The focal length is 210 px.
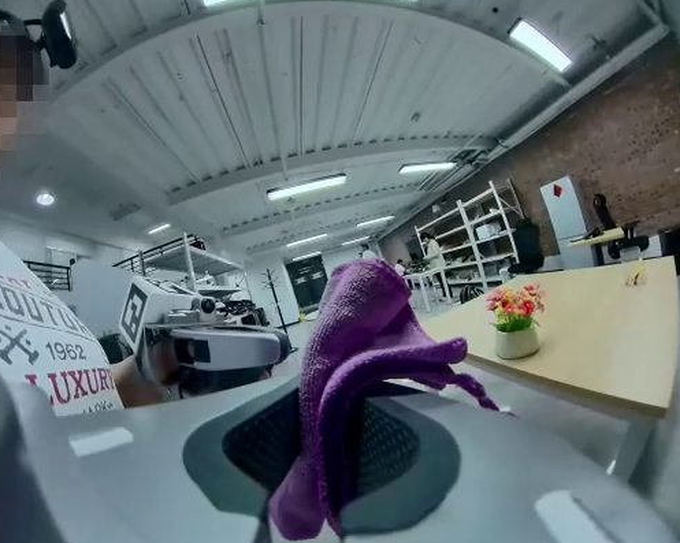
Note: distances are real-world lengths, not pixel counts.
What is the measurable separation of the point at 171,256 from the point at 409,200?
551.6 centimetres

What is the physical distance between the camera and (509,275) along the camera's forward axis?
118.01 inches

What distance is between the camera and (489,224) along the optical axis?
3693 millimetres

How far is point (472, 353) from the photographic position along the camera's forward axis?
0.616 m

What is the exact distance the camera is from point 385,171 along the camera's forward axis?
397.8cm

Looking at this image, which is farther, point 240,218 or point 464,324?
point 240,218

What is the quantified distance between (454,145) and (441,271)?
2.384 metres

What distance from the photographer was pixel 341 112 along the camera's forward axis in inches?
81.76

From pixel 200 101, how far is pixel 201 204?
2009 millimetres

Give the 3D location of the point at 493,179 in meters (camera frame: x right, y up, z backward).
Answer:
(3.320, 1.975, -3.757)

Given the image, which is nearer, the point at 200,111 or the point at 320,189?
the point at 200,111

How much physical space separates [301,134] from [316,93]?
0.619 m

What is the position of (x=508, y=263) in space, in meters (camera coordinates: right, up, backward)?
(3.361, 0.177, -3.552)

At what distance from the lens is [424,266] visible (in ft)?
14.801

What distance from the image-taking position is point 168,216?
8.018 ft

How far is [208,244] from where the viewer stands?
385.6 centimetres

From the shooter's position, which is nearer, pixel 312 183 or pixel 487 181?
pixel 312 183
